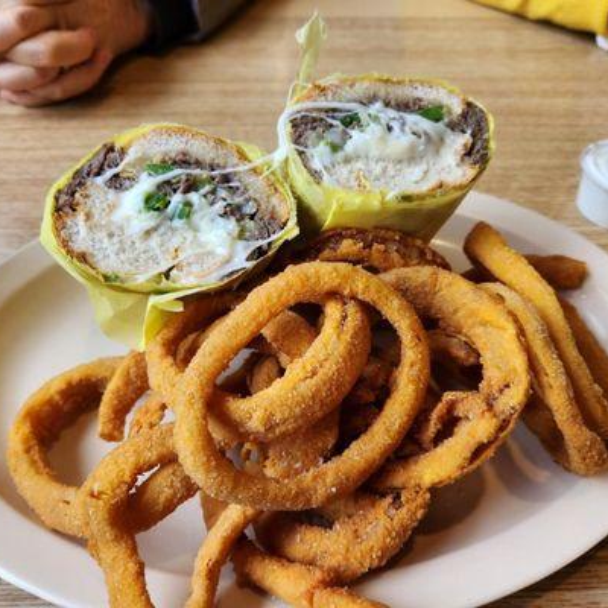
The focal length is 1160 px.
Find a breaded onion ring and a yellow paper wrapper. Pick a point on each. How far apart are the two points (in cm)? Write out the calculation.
Breaded onion ring: pixel (248, 329), depth ≈ 40.4 cm
Yellow paper wrapper: pixel (149, 295), depth ≈ 44.3 cm
Offset in the image plane ≈ 4.2 cm
Depth offset = 44.3 - 40.4 = 3.9 cm
Straight-line distance = sqrt(offset in the image plane^2 + depth offset^2) = sqrt(4.2^2 + 3.9^2) = 5.7 cm
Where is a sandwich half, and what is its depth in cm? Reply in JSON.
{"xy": [166, 216], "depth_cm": 45.3}
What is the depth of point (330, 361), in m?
0.400
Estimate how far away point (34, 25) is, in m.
0.610
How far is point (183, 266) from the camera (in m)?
0.444
